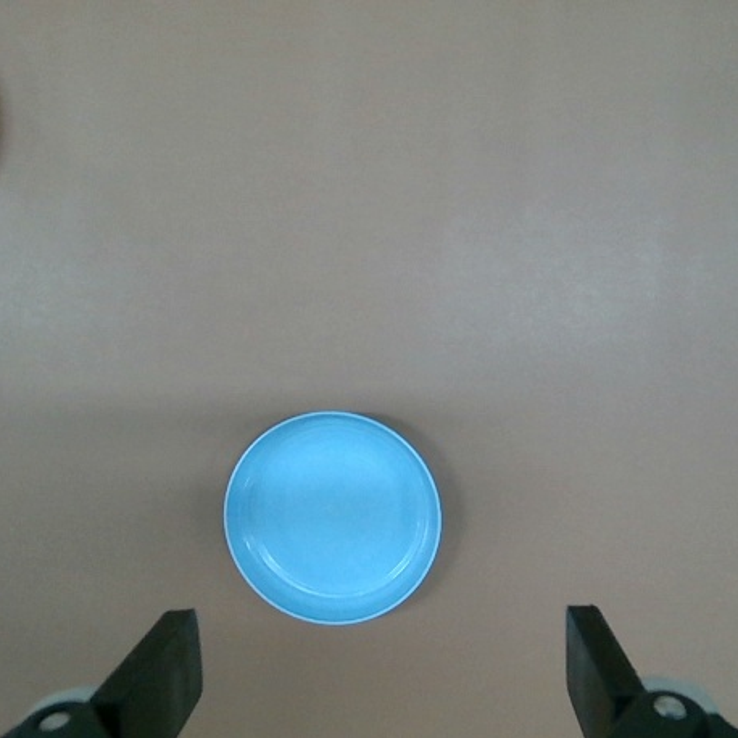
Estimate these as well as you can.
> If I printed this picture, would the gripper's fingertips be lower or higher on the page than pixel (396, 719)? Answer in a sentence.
The gripper's fingertips are higher in the picture.
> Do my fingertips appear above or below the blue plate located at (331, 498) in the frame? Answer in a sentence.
In the frame, the fingertips are below the blue plate located at (331, 498).
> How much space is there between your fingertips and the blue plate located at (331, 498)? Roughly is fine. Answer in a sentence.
The blue plate located at (331, 498) sits 17 inches from the gripper's fingertips.
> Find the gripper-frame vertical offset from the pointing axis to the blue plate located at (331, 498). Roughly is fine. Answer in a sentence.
The gripper's vertical error to the blue plate located at (331, 498), expressed in its own frame, is 4 inches down.
